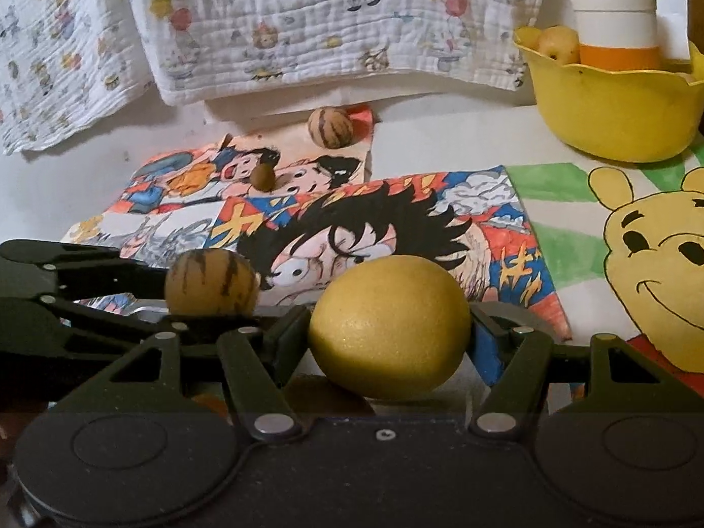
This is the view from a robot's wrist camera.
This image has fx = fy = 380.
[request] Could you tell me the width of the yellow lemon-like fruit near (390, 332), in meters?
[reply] 0.054
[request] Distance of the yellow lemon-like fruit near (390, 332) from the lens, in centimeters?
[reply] 11.1
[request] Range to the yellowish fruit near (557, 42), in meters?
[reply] 0.306
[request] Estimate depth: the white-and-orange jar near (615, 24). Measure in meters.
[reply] 0.235
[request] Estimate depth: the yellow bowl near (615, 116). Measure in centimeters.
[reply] 25.0
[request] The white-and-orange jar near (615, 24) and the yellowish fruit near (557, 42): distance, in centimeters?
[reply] 7.5
